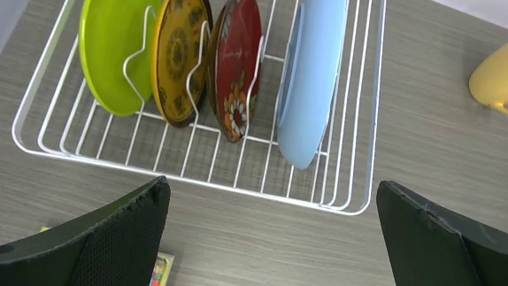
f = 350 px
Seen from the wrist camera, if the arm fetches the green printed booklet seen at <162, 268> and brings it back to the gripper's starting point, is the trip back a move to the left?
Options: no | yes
no
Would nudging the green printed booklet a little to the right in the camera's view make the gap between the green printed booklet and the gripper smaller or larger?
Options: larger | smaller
smaller
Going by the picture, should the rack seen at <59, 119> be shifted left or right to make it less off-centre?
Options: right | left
right
